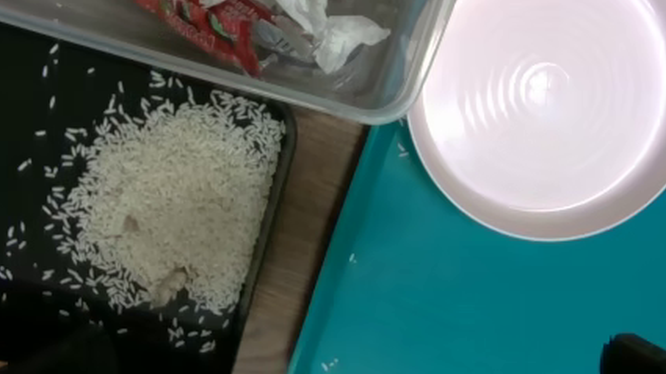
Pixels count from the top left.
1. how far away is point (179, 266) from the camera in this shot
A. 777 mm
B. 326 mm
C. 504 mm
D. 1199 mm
B
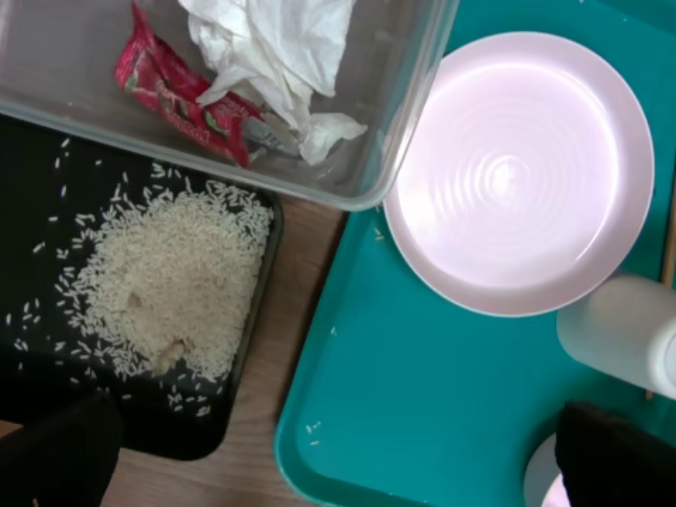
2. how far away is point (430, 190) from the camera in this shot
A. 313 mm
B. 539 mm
A
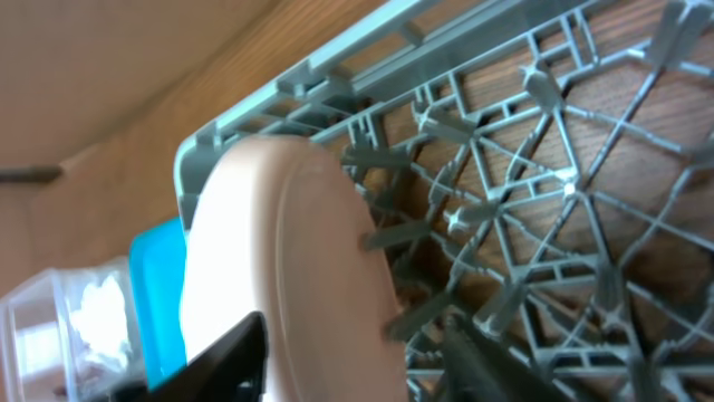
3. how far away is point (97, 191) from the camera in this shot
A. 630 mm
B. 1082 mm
A
